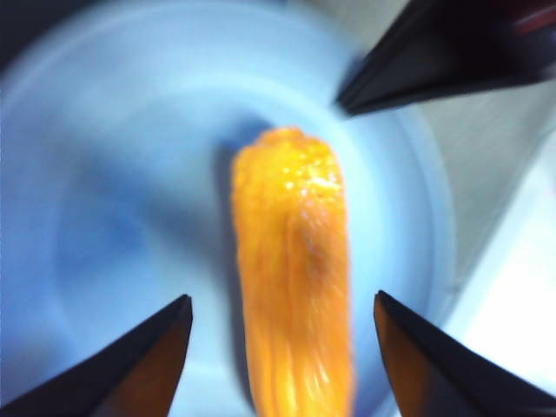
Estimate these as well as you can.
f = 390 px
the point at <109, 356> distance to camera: 8.5 cm
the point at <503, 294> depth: 31.1 cm
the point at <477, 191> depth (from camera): 31.8 cm
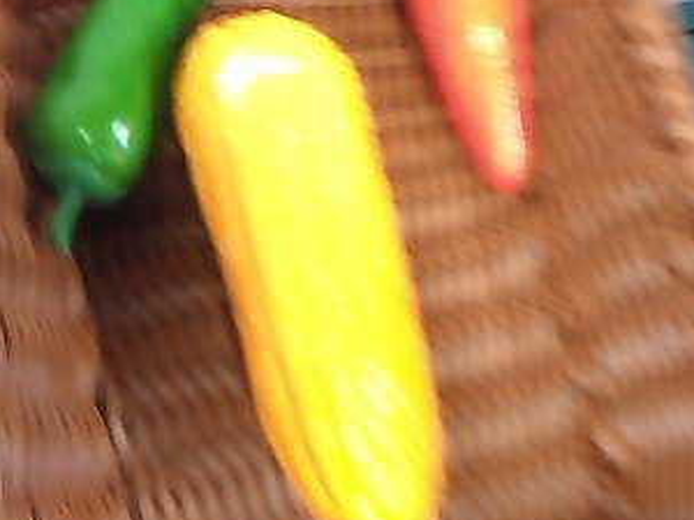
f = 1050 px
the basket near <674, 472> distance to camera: 26.8 cm
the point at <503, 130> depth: 30.5 cm
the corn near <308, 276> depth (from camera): 24.9 cm
